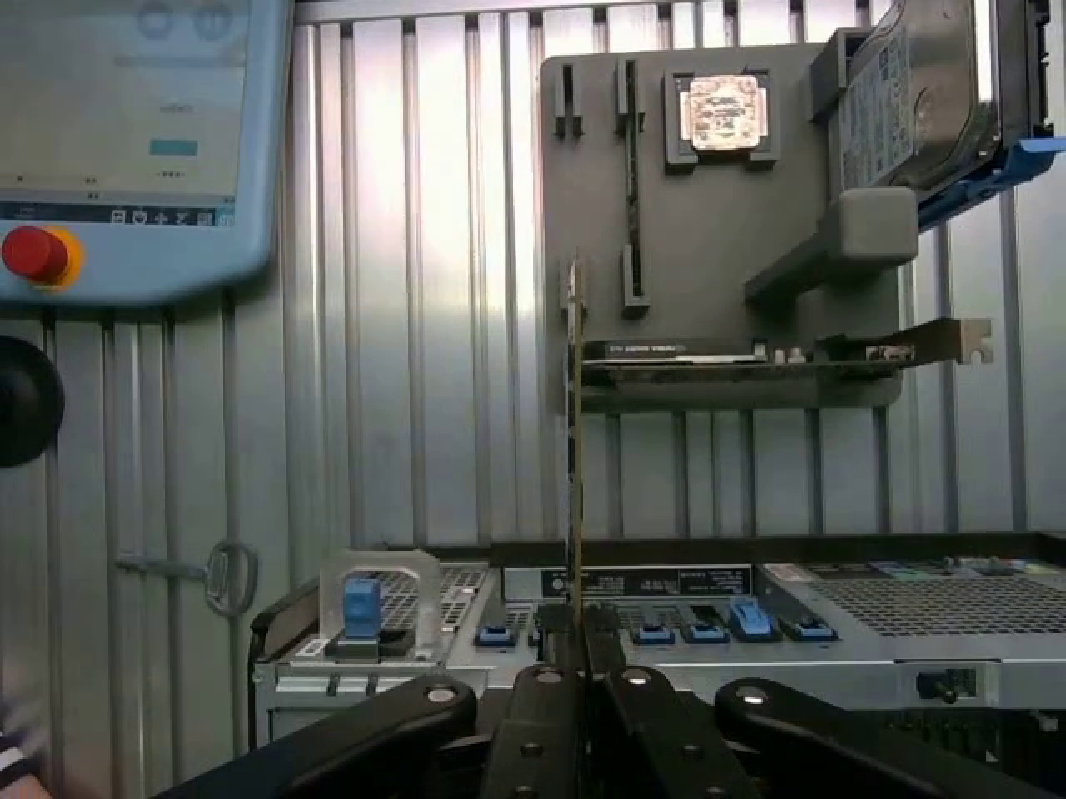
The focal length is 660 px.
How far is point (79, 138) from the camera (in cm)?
38.5
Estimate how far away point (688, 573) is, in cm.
37.7
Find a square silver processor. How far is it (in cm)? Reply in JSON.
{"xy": [727, 104], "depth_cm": 37.7}
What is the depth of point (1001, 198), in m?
0.388
